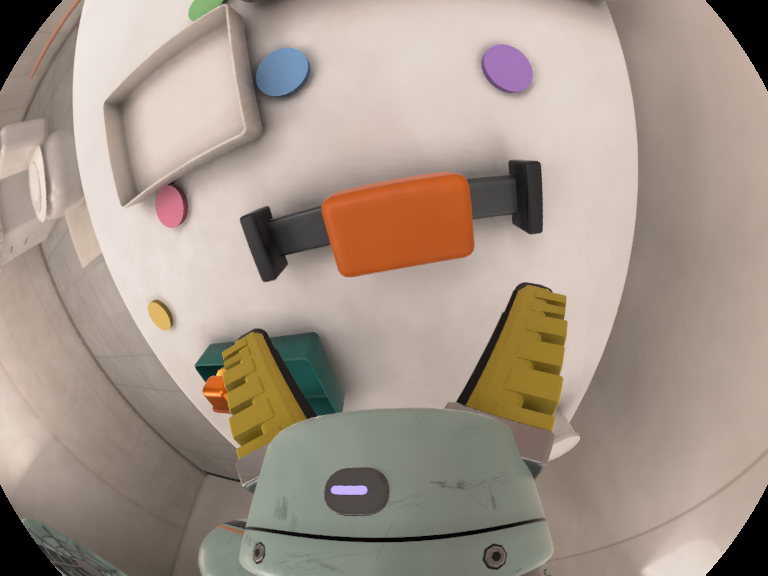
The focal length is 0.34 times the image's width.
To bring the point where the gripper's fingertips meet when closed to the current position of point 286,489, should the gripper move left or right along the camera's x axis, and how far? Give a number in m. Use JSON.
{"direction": "left", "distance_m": 0.019}

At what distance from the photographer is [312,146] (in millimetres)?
201

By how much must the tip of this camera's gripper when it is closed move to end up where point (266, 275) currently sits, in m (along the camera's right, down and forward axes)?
(-0.101, -0.032, 0.086)

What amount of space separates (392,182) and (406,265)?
0.053 metres

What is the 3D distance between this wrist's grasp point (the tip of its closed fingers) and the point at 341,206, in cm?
7.9

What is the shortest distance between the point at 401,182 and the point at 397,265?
0.051 m

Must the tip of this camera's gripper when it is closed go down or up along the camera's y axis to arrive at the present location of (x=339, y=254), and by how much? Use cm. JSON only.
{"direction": "up", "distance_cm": 4.3}

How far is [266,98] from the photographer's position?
17.6cm

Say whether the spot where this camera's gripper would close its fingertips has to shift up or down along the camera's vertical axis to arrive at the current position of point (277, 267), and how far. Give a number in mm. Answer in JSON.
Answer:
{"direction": "up", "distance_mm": 39}

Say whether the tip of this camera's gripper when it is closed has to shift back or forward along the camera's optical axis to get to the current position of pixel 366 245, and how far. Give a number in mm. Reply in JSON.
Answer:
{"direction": "forward", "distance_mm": 39}

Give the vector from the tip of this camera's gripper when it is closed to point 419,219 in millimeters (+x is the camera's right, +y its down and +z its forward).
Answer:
(18, -62, 31)

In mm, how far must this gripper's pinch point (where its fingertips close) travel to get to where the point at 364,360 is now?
213

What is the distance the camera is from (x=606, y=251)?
0.242 metres

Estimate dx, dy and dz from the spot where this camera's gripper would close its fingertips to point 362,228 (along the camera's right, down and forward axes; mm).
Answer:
(-16, -57, 34)

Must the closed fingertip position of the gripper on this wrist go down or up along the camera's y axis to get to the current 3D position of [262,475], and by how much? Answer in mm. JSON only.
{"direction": "down", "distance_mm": 17}

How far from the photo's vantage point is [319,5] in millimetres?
130

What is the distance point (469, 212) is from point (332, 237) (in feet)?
0.277

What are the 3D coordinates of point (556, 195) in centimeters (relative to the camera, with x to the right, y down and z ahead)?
(17.8, -9.6, 21.6)

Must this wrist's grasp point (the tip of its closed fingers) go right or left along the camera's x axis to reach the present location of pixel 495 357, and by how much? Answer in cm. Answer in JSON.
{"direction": "right", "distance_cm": 3.0}

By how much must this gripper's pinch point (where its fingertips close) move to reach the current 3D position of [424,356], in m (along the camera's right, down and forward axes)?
(0.047, 0.063, 0.196)
